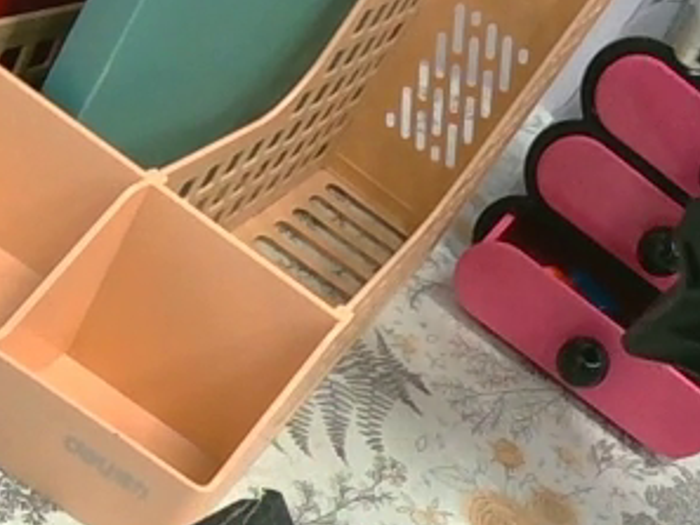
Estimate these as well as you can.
pixel x=448, y=74 depth ... 0.590 m
closer to viewer pixel x=425, y=361 vs pixel x=276, y=328 ... pixel x=276, y=328
pixel x=661, y=198 camera depth ... 0.583 m
est. distance pixel x=448, y=74 to pixel x=425, y=361 ... 0.166 m
distance camera to pixel x=352, y=191 ... 0.633 m
depth at pixel x=672, y=121 ... 0.569 m
